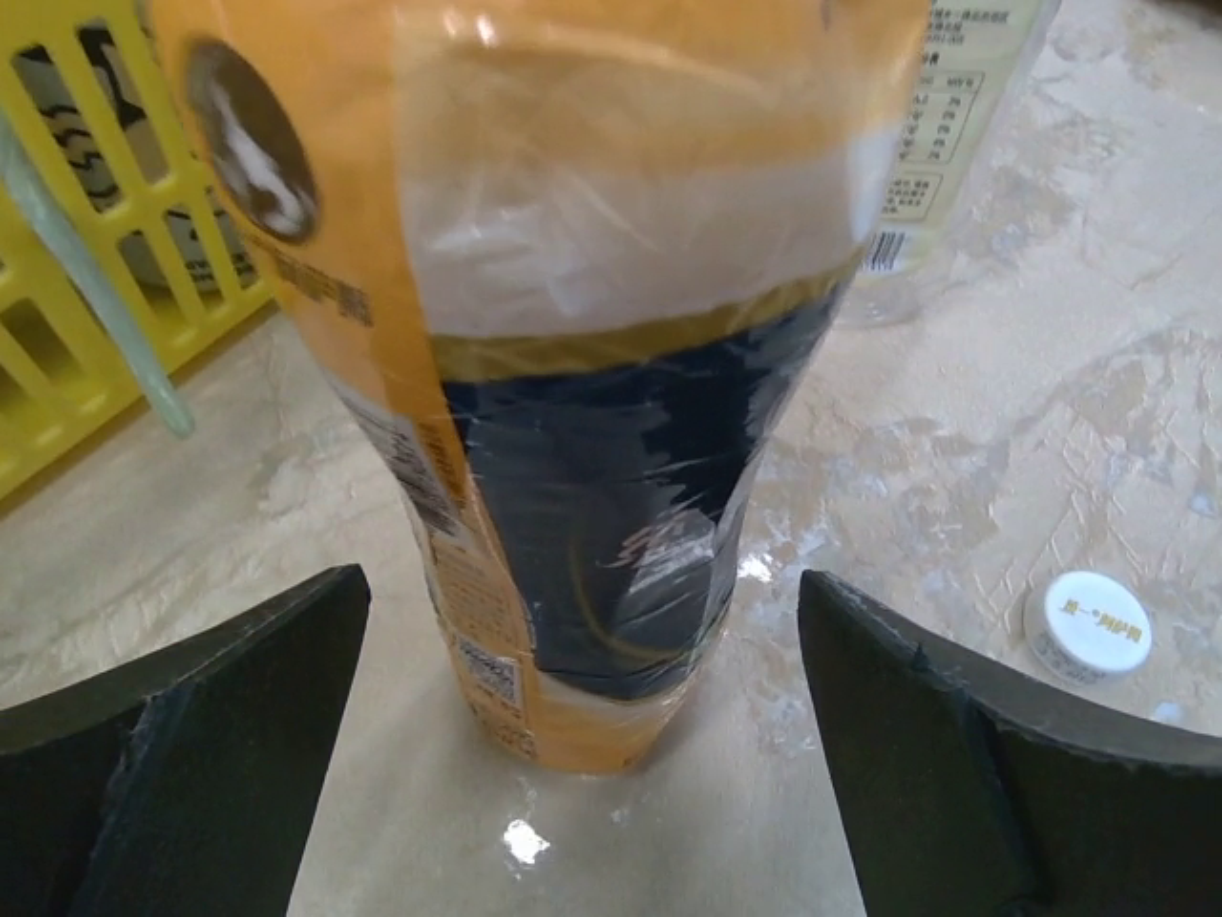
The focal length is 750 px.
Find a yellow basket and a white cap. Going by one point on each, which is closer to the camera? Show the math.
Yellow basket: pixel (86, 104), depth: about 17.2 cm
White cap: pixel (1089, 625), depth: about 20.0 cm
Depths: 17.2 < 20.0
Closer: yellow basket
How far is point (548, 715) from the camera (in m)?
0.142
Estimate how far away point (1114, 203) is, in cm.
32.2
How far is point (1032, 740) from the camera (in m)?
0.070
